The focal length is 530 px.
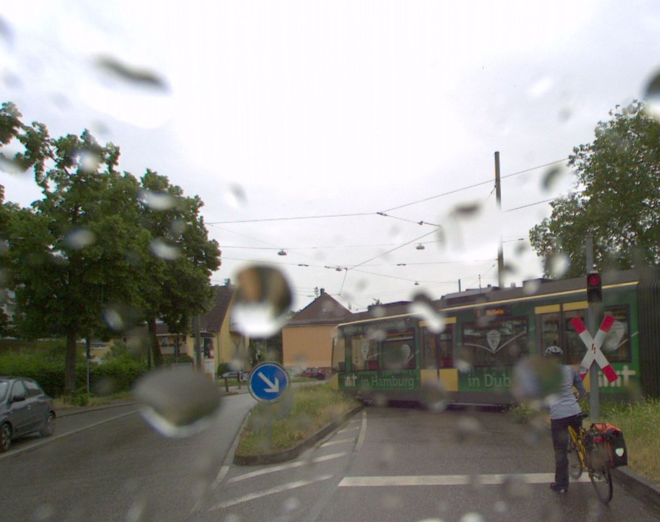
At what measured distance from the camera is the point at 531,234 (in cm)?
946

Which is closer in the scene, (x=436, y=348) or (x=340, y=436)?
(x=340, y=436)

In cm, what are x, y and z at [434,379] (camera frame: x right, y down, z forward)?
(315, 347, 1527)

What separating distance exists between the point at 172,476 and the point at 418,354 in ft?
30.6

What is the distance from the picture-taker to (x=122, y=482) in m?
7.63

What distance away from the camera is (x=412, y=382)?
16.1 metres

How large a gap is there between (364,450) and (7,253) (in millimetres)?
20451

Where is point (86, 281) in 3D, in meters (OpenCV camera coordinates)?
(-9.25, 1.03, 23.53)

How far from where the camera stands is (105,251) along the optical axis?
2378 cm

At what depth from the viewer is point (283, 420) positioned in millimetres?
11212

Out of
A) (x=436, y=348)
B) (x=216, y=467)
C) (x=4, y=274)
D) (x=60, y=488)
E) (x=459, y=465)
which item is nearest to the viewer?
(x=459, y=465)

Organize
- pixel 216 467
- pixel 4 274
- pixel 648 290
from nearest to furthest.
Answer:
pixel 216 467
pixel 648 290
pixel 4 274

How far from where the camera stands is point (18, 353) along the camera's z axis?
117 feet

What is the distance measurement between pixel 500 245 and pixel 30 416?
20.1 metres

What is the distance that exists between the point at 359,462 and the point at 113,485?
11.0ft

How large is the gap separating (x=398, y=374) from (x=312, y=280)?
840cm

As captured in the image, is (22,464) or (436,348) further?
(436,348)

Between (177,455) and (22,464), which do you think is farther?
(22,464)

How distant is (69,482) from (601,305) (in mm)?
10468

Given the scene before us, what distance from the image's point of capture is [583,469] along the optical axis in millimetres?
5615

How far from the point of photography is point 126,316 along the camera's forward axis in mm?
33726

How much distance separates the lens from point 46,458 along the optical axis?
35.9 ft

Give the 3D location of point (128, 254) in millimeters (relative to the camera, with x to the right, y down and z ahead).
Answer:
(-7915, -16, 24308)
